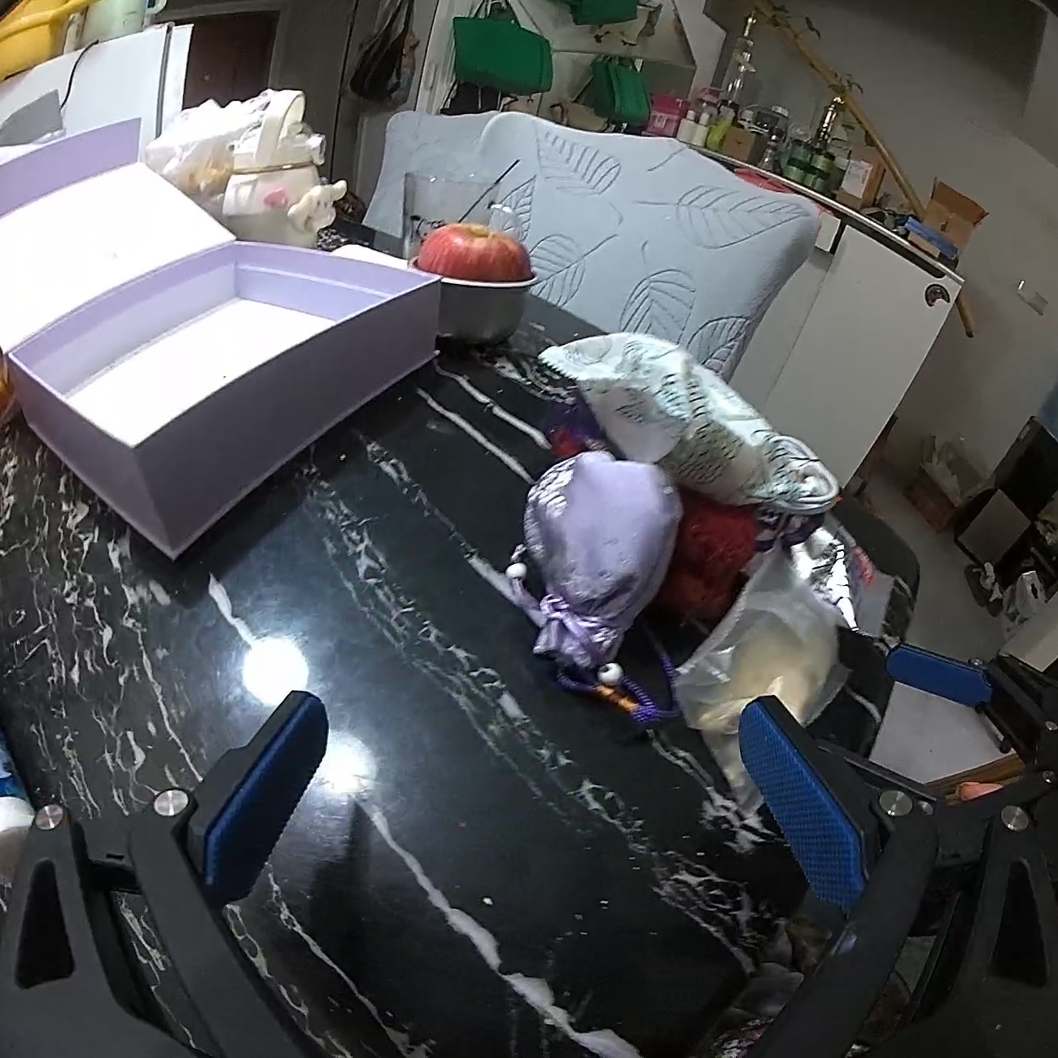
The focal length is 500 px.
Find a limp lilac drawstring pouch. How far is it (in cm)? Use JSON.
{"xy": [601, 546], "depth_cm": 15.7}
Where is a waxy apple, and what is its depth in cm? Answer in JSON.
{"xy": [474, 251], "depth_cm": 27.9}
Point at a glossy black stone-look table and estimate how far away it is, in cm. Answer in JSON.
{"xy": [401, 652], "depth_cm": 17.2}
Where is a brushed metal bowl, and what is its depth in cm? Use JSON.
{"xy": [478, 306], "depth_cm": 30.2}
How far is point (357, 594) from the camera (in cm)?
18.4
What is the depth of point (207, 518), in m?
0.187
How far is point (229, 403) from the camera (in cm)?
17.2
